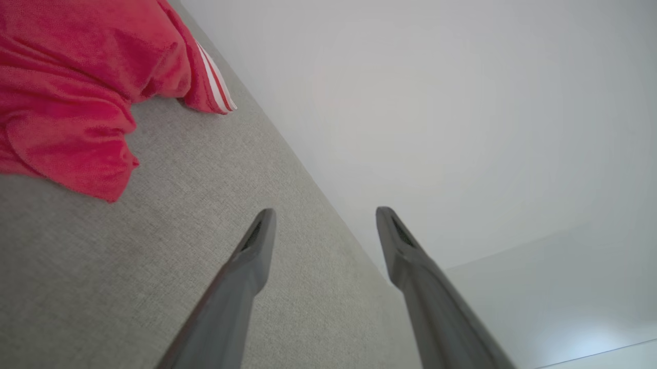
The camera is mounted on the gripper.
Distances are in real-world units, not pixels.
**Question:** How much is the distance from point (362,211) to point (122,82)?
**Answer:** 609 mm.

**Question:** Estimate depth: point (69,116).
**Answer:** 121 mm.

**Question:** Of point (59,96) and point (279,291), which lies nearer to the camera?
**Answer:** Point (59,96).

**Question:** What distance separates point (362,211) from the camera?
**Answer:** 692 mm.

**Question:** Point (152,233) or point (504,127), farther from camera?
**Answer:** Point (504,127).

